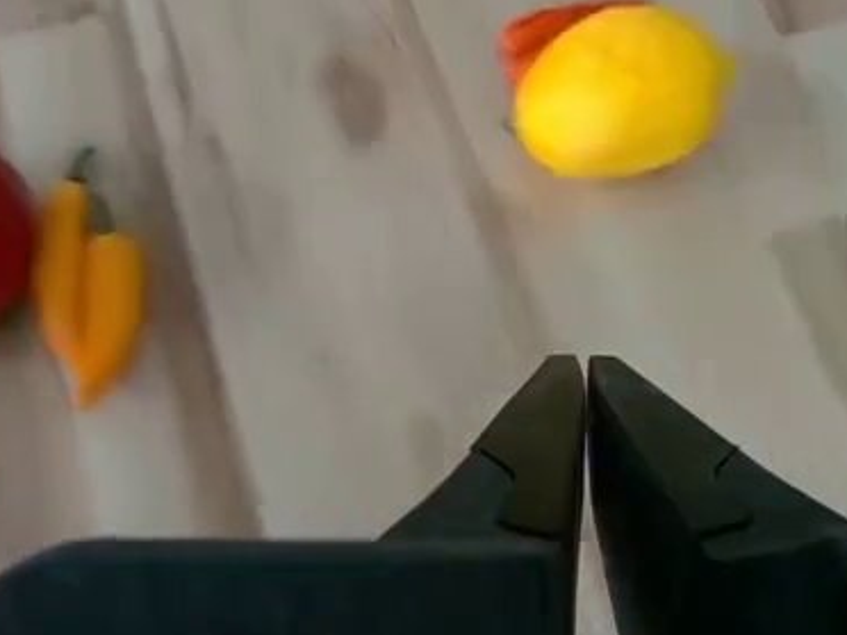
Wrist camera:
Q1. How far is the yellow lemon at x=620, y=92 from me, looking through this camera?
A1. 21.2 cm

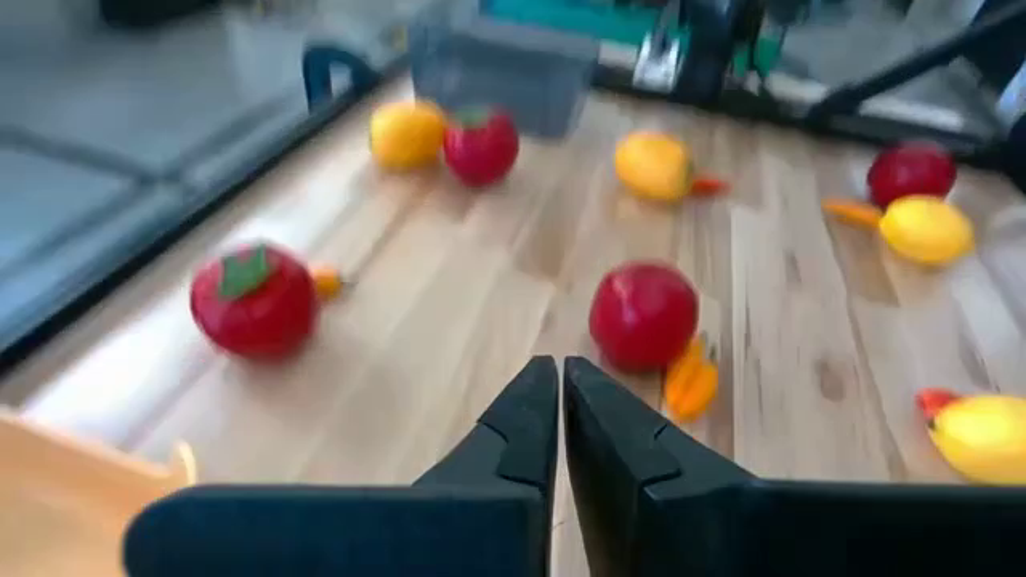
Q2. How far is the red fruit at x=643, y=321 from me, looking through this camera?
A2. 30.6 cm

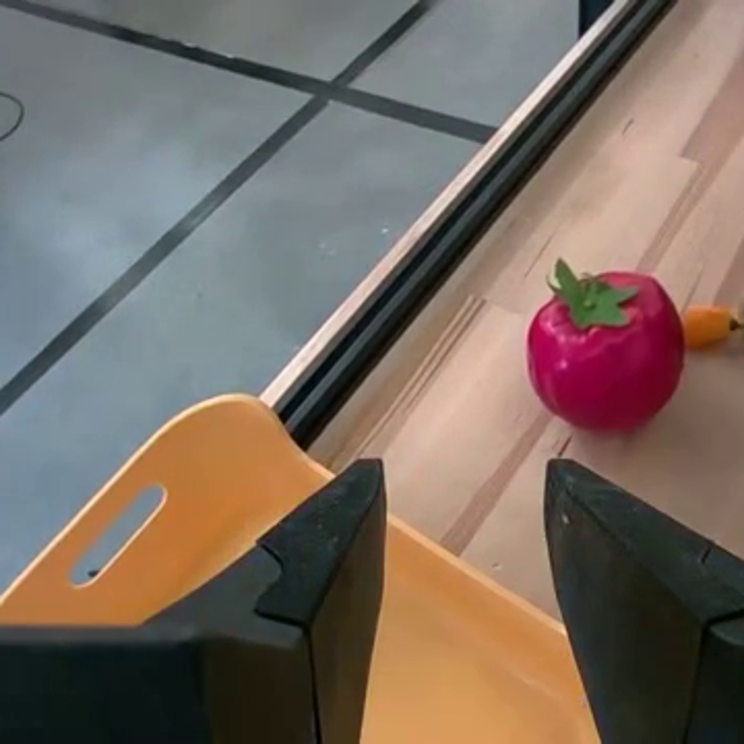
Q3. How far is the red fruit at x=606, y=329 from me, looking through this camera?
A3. 26.3 cm

